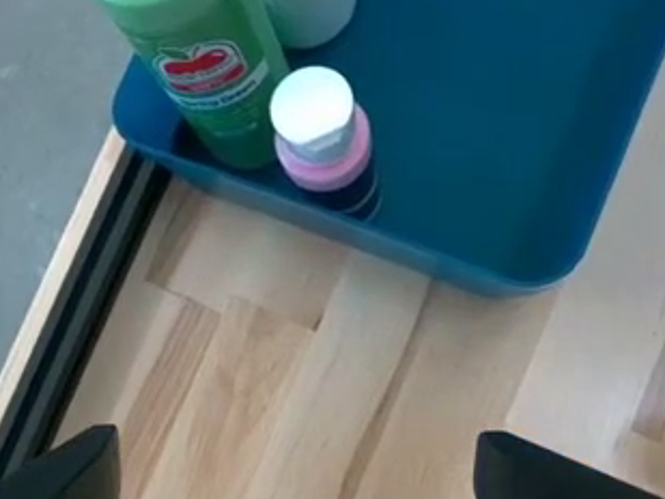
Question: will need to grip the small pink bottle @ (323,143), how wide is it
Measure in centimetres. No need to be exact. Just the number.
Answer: 3

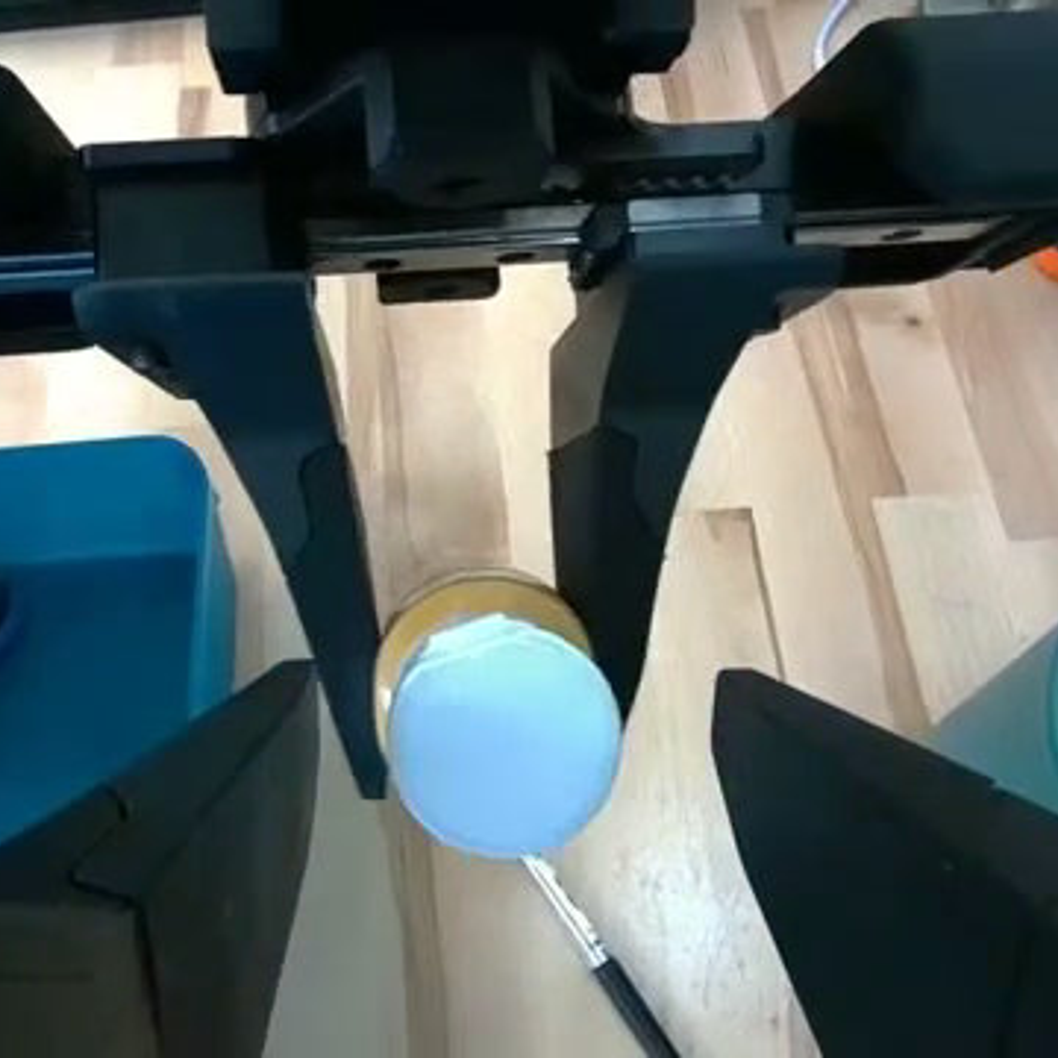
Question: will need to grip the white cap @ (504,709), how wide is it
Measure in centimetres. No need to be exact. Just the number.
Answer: 3

